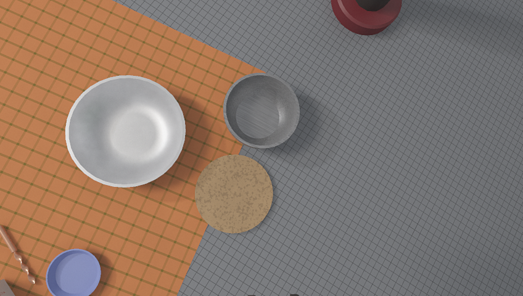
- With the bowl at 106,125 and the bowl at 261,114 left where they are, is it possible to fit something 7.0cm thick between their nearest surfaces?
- no
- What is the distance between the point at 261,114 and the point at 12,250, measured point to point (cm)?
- 29.2cm
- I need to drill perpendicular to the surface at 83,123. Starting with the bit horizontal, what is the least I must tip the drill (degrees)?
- 41 degrees
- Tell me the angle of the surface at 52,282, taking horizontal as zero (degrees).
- 58 degrees
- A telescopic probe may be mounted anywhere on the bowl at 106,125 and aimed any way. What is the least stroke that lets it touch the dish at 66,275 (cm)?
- 7.2cm
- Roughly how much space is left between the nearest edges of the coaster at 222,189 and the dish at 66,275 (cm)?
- 11.0cm
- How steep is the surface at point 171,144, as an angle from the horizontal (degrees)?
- 43 degrees
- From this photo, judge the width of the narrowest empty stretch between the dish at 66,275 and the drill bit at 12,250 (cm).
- 1.3cm
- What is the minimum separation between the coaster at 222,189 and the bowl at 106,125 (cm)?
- 3.6cm
